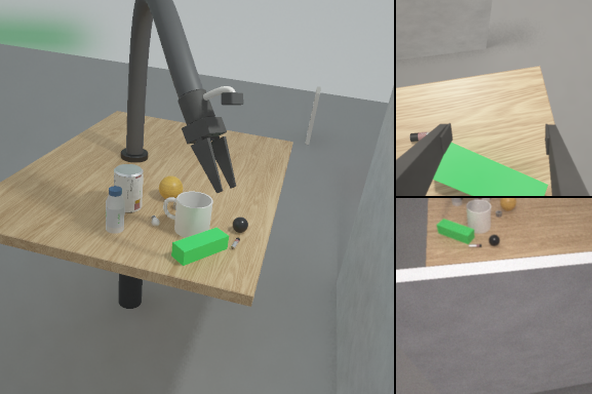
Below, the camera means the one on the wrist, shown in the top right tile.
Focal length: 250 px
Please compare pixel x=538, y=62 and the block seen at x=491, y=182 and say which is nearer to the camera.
the block seen at x=491, y=182
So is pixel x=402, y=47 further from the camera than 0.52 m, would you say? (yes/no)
yes
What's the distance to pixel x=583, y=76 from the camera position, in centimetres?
103.7 cm
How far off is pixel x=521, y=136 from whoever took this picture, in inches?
13.6 in
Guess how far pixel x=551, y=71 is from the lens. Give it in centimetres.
103.0 cm
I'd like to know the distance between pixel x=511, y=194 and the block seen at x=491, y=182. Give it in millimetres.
27 mm
